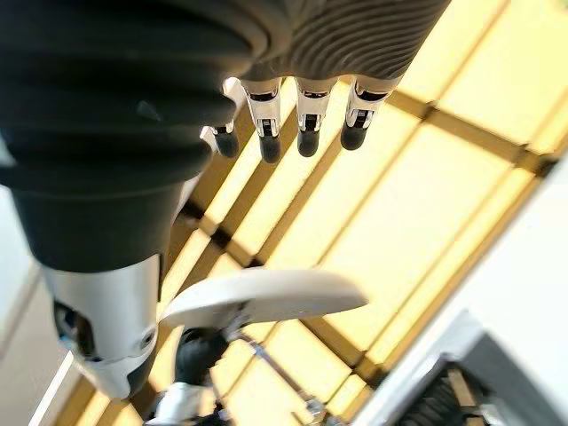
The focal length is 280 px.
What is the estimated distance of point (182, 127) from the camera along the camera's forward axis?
0.199ft

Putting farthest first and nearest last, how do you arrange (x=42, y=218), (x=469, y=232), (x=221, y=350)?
(x=469, y=232) > (x=221, y=350) > (x=42, y=218)

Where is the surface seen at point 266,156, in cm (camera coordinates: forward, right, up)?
(21.5, -0.3, 5.4)

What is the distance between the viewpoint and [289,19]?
6.3 cm

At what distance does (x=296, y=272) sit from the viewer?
31.3 centimetres

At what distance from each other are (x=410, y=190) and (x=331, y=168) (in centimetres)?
24.3

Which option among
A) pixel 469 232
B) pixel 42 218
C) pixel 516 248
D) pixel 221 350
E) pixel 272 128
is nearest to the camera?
pixel 42 218

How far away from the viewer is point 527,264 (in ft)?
1.614

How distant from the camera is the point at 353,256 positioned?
0.875 metres

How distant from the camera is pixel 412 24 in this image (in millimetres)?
71

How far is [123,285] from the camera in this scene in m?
0.079

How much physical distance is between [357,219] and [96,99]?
2.877 feet

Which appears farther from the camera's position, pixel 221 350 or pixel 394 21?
pixel 221 350

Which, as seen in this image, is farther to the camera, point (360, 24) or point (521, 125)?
point (521, 125)

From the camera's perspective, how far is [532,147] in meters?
0.663

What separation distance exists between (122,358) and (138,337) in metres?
0.012

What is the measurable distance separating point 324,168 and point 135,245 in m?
0.890

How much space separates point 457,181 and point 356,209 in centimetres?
27.2

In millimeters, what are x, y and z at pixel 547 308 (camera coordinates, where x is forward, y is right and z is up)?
(428, 425, -126)

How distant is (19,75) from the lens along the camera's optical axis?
0.141 ft

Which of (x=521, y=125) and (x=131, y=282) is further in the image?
(x=521, y=125)

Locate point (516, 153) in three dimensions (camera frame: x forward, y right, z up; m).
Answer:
(0.683, 0.598, 0.180)

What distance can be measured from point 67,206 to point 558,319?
59.8 cm
